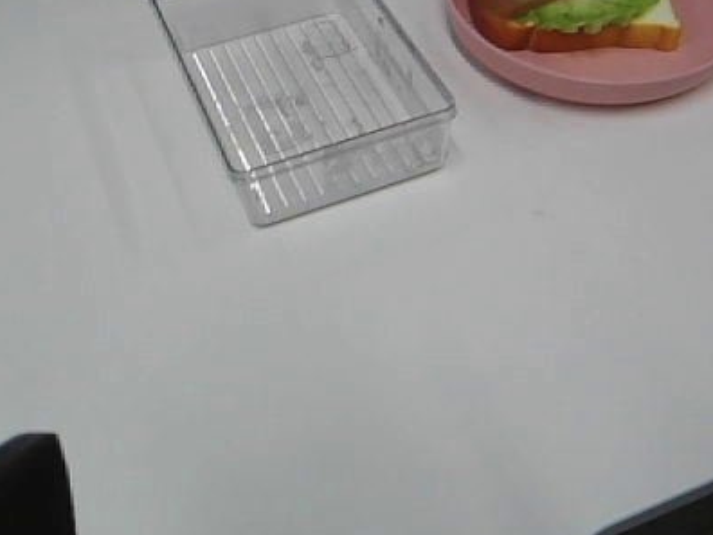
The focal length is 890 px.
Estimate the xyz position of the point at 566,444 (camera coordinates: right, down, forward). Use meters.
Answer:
(0.098, 0.082, 0.410)

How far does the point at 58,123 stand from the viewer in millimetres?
572

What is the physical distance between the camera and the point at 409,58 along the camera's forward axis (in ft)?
1.749

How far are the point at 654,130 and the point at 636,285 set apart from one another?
125 millimetres

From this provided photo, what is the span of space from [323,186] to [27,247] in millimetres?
167

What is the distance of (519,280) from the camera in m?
0.472

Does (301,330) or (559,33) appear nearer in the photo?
(301,330)

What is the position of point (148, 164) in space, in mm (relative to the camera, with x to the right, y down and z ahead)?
(-125, -62, 544)

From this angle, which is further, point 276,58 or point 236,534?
point 276,58

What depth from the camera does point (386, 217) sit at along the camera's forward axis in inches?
19.98

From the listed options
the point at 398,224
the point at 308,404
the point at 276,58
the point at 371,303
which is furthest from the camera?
the point at 276,58

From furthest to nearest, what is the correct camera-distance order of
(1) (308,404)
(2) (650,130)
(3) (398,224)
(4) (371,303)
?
1. (2) (650,130)
2. (3) (398,224)
3. (4) (371,303)
4. (1) (308,404)

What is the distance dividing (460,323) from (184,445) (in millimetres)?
148

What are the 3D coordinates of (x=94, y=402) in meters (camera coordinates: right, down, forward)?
(-0.126, 0.065, 0.441)

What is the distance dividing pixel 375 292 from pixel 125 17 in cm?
30.7

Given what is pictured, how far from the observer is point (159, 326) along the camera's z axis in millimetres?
467

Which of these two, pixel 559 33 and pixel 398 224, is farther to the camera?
pixel 559 33

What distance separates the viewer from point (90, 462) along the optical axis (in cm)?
42.0

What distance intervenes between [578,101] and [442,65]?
97mm

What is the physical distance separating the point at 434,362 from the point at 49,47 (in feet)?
1.195

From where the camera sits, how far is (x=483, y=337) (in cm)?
45.0

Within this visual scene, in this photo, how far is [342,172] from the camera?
0.498 metres

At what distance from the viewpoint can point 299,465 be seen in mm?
412
